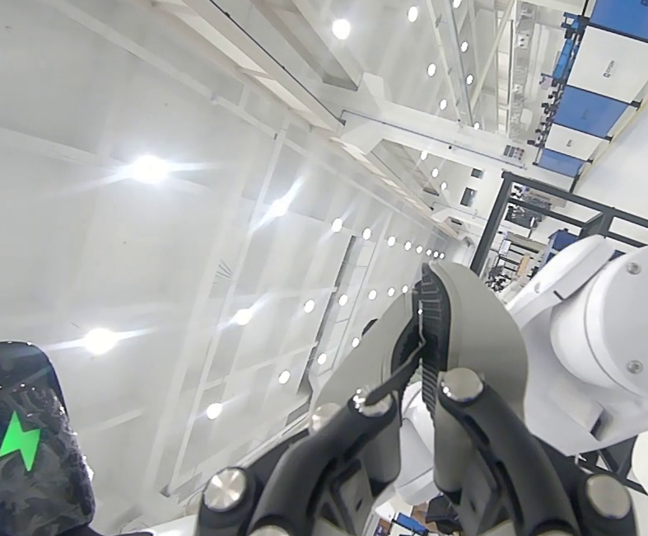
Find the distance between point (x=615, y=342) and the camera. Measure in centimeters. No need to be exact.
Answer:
16 cm
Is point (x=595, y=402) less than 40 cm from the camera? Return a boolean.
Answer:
True
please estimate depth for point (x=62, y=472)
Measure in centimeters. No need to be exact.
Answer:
42 cm
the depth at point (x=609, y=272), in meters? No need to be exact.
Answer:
0.16 m
